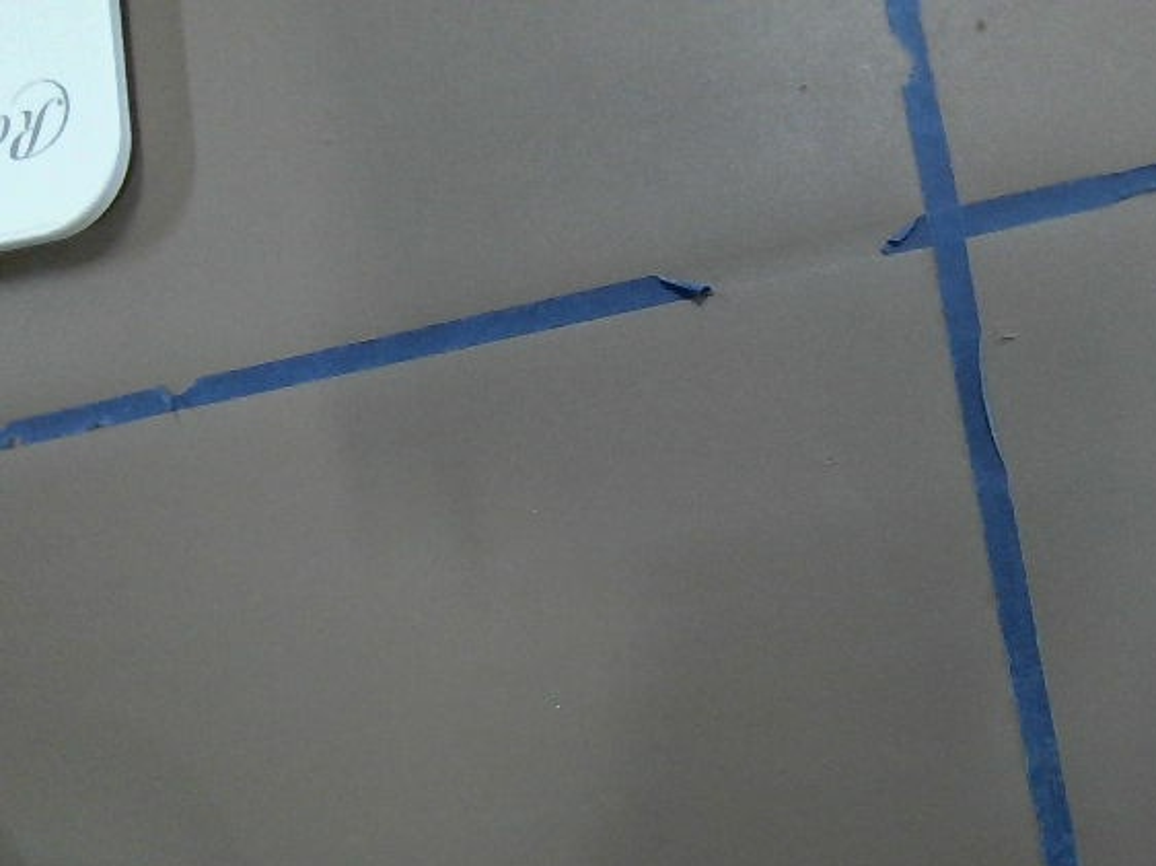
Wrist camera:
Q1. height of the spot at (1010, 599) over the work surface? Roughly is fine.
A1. 0 cm

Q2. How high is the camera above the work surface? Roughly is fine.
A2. 30 cm

